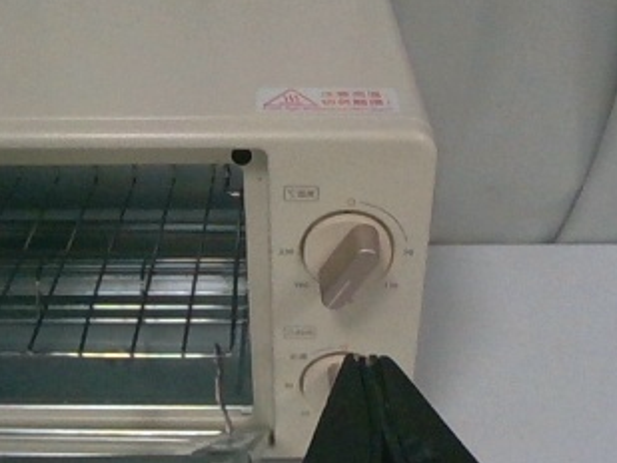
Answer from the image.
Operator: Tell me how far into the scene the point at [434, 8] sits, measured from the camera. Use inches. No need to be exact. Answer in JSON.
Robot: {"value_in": 18}
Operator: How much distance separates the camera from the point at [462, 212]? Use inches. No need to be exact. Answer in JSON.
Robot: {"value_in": 22}
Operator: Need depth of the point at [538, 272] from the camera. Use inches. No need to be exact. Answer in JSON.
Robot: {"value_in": 22}
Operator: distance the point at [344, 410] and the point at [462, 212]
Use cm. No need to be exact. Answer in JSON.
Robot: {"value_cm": 49}
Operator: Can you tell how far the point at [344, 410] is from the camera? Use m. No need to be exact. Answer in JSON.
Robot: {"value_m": 0.09}
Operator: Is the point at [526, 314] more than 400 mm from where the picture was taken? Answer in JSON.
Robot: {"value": true}
